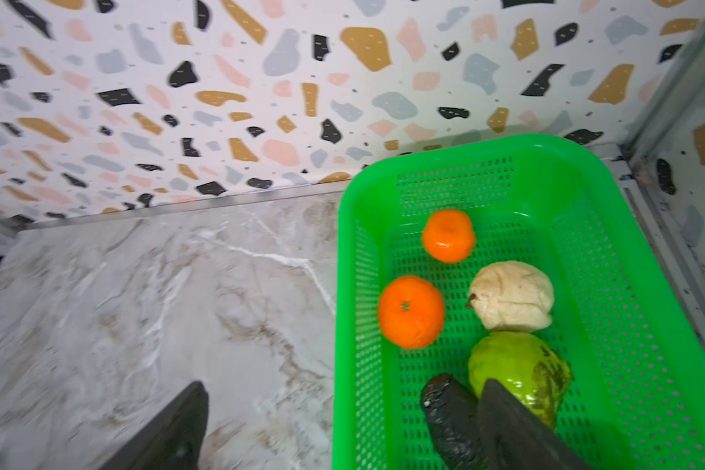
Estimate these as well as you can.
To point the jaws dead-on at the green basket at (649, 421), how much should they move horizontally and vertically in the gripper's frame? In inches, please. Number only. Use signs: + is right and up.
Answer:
(9.4, -5.8)
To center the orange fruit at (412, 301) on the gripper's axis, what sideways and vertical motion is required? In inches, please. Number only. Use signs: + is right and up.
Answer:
(2.7, -4.7)
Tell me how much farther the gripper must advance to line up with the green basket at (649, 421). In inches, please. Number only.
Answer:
3.4
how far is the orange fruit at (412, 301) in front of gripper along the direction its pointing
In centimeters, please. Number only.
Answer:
18.5
